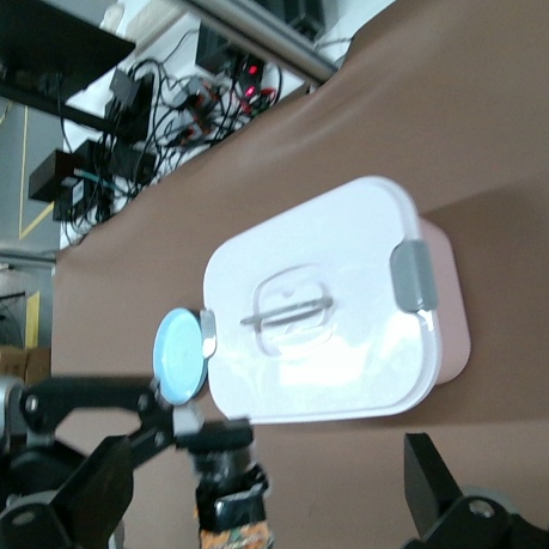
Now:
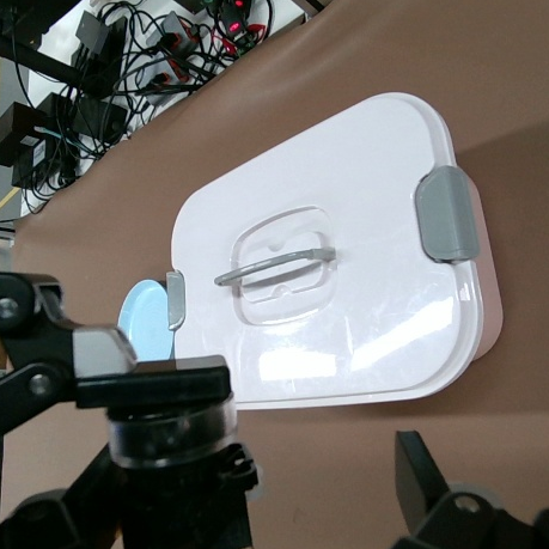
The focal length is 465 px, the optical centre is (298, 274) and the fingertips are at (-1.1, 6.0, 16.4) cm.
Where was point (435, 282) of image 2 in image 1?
[405, 327]
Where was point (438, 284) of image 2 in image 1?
[407, 328]
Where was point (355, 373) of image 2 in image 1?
[349, 395]
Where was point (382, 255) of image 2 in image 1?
[367, 304]
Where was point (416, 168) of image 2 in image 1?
[390, 239]
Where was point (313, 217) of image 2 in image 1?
[316, 271]
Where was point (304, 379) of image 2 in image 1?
[311, 399]
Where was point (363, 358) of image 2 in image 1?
[354, 383]
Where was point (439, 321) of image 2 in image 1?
[408, 355]
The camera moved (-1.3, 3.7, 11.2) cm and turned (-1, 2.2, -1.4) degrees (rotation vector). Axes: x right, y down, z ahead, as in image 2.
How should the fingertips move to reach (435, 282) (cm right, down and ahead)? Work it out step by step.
Match in image 1: (405, 327)
Lens distortion: small
Corrected for the turn = (405, 327) rotated by (1, -2.2, 1.4) degrees = (385, 321)
Shift in x = 385 - 435 = -50 px
Pixels from centre = 385 - 298 = 87 px
Depth = (focal length * move right - pixels from centre * move ahead) / shift = (465 * (-1.3) - 87 * 11.2) / (-50) = (-604.5 - 974.4) / (-50) = -1578.9 / (-50) = 31.6 cm
Right of the camera = (x - centre x) * depth / focal length = (435 - 298) * 31.6 / 465 = 9.3 cm
Down from the camera = (y - centre y) * depth / focal length = (282 - 274) * 31.6 / 465 = 0.5 cm
Offset = (right, down, depth) - fingertips = (9.3, 0.5, 31.6) - (-1.1, 6.0, 16.4) = (10.4, -5.5, 15.2) cm
Between the fingers? no
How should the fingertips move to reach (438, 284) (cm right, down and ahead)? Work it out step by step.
Match in image 1: (407, 328)
Lens distortion: small
Corrected for the turn = (407, 328) rotated by (1, -2.2, 1.4) degrees = (387, 322)
Shift in x = 387 - 438 = -51 px
Pixels from centre = 387 - 298 = 89 px
Depth = (focal length * move right - pixels from centre * move ahead) / shift = (465 * (-1.3) - 89 * 11.2) / (-51) = (-604.5 - 996.8) / (-51) = -1601.3 / (-51) = 31.4 cm
Right of the camera = (x - centre x) * depth / focal length = (438 - 298) * 31.4 / 465 = 9.5 cm
Down from the camera = (y - centre y) * depth / focal length = (284 - 274) * 31.4 / 465 = 0.7 cm
Offset = (right, down, depth) - fingertips = (9.5, 0.7, 31.4) - (-1.1, 6.0, 16.4) = (10.6, -5.3, 15.0) cm
Between the fingers? no
